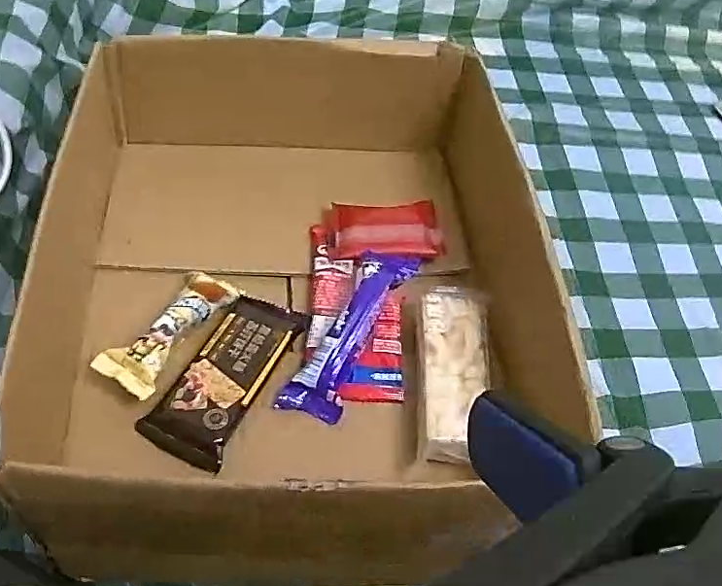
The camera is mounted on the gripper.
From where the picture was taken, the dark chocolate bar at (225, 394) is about forty-one centimetres away.
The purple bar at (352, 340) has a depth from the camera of forty-three centimetres.
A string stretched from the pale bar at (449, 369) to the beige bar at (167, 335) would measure seventeen centimetres.
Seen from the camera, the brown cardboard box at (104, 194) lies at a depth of fifty centimetres.
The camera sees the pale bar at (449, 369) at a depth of forty-three centimetres.
